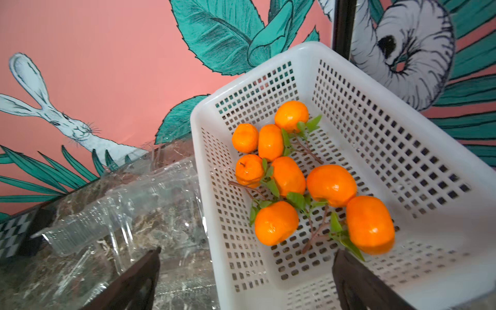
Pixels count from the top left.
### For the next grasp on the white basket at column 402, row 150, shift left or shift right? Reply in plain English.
That's right.

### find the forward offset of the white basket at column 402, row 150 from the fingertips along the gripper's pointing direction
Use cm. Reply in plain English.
About 12.9 cm, forward only.

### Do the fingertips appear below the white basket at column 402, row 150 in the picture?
Yes.

